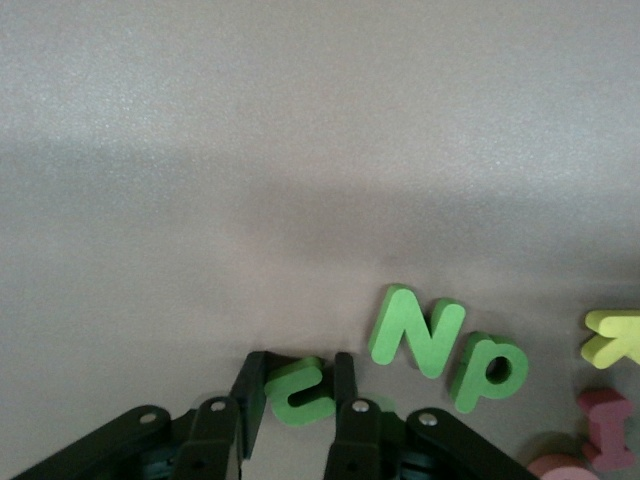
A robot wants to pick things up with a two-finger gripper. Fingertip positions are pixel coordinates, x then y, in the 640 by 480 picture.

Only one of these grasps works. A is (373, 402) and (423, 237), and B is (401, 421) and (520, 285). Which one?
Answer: A

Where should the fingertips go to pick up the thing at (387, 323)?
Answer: [[368, 404], [450, 240]]

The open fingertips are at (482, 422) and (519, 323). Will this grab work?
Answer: Yes

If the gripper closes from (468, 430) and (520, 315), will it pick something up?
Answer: Yes

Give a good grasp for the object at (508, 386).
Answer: [[487, 418], [489, 313]]

